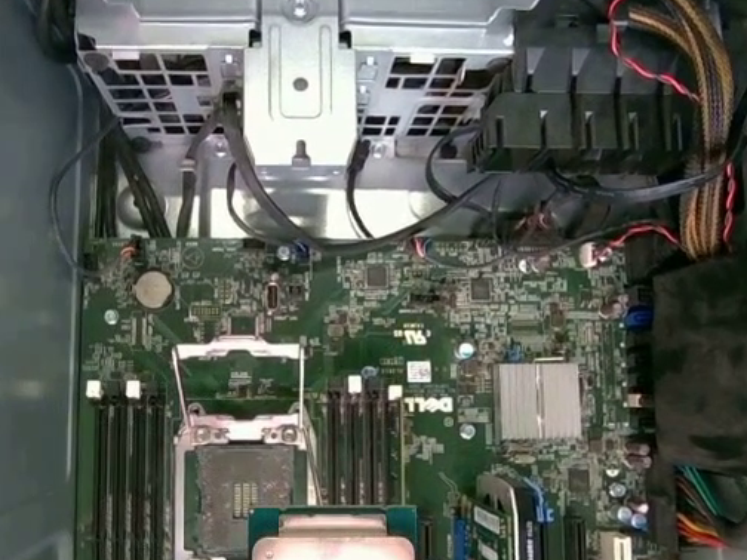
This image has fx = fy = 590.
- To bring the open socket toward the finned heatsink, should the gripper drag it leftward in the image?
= no
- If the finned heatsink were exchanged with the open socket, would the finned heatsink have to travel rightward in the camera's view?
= no
